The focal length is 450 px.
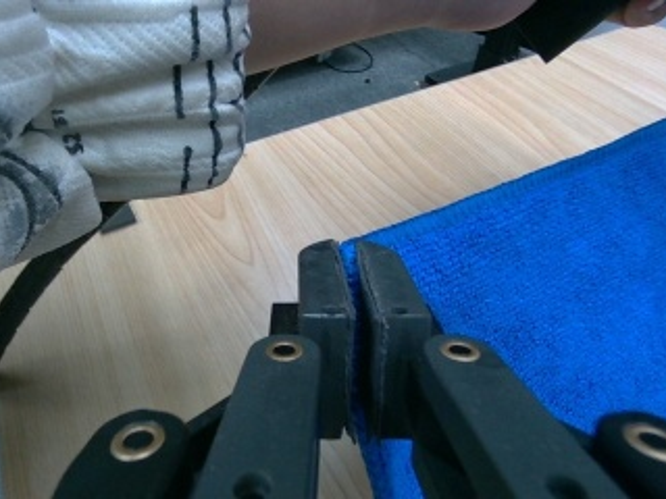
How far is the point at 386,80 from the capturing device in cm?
157.1

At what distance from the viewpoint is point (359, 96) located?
1494mm

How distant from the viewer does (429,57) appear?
1.68 m

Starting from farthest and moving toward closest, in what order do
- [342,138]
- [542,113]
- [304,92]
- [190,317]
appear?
[304,92] > [542,113] > [342,138] > [190,317]

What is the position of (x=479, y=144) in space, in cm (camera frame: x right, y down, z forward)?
(10.1, -7.3, 32.0)

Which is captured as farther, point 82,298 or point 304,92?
point 304,92

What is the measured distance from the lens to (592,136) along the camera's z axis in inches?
13.02

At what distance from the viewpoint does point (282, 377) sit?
0.207 ft

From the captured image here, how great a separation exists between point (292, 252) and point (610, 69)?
0.34 meters

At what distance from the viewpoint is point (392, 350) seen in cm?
7.6

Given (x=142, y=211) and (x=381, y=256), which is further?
(x=142, y=211)

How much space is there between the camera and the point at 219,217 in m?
0.26

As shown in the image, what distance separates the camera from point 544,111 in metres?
0.35

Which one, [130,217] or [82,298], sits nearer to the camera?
[82,298]

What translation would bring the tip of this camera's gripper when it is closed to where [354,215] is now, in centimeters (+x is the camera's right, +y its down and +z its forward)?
(1.1, -2.7, 15.7)

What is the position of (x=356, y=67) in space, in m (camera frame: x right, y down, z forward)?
(0.083, -0.649, 1.615)

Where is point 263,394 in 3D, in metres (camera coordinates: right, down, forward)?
(-0.009, 0.019, 0.060)

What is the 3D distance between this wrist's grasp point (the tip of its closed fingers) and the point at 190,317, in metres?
0.13

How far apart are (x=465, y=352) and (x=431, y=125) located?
0.942ft

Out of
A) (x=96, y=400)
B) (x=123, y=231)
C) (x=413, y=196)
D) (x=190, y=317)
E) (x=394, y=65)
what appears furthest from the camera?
(x=394, y=65)

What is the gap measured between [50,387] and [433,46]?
1831 mm

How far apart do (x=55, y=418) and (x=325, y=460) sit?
0.375ft

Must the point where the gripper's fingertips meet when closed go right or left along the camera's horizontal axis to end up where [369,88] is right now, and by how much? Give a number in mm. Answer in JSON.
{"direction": "right", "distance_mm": 119}

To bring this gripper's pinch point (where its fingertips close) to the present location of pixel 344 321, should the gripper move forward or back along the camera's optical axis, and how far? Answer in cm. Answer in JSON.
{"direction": "back", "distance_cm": 3.6}

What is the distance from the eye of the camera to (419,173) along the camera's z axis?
0.973 ft

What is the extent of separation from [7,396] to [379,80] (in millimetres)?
1557

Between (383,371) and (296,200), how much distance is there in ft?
0.68
